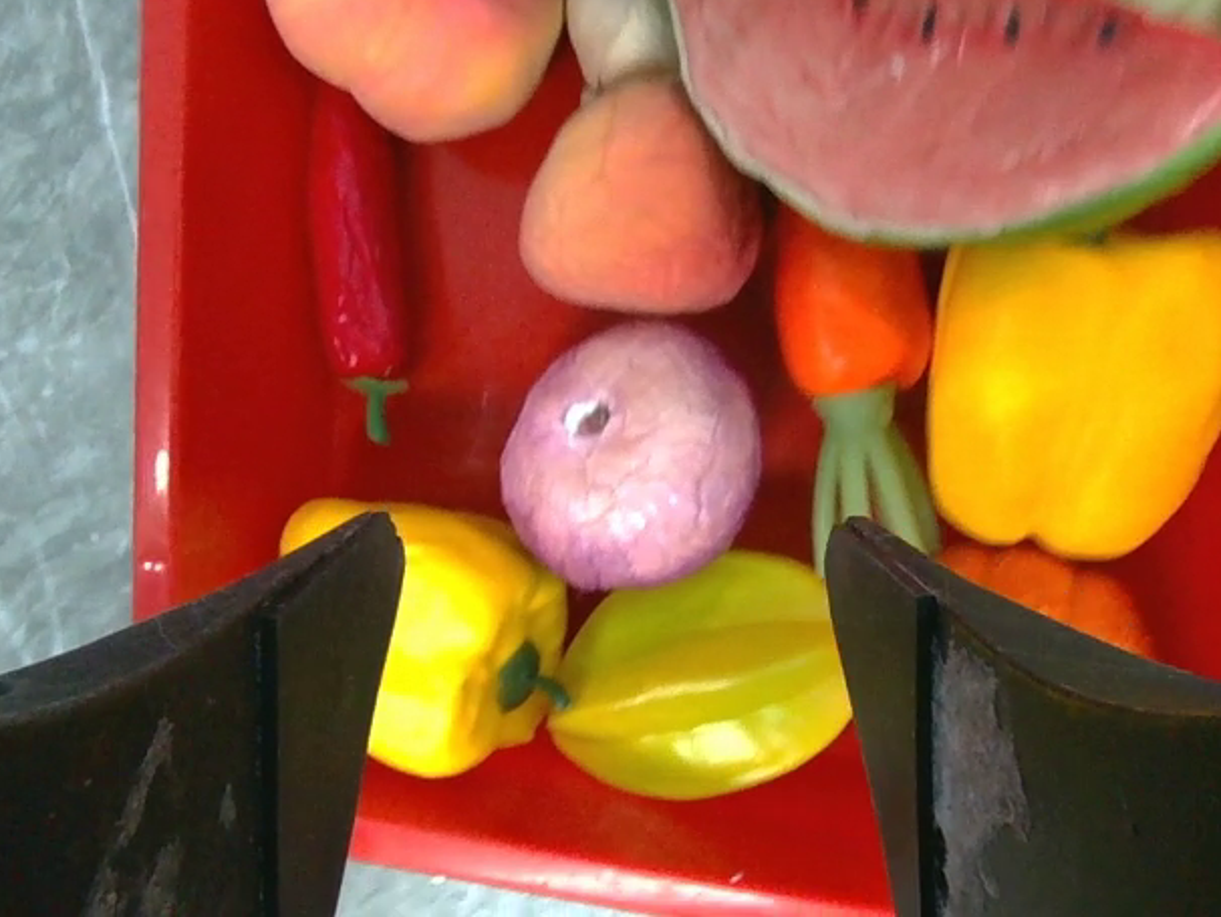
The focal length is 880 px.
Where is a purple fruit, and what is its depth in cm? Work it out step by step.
Position in the image: (631, 452)
Edge pixels: (511, 519), (750, 399)
Span in pixels = sqrt((750 - 511)**2 + (519 - 399)**2) = 267 px
Real span ~ 7.1 cm
Distance = focal length * real span / span in pixels = 880 * 7.1 / 267 = 23.4 cm
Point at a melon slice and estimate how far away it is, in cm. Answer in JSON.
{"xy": [945, 95], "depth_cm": 16.8}
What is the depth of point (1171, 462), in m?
0.201
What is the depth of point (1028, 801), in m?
0.070
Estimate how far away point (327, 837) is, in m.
0.116
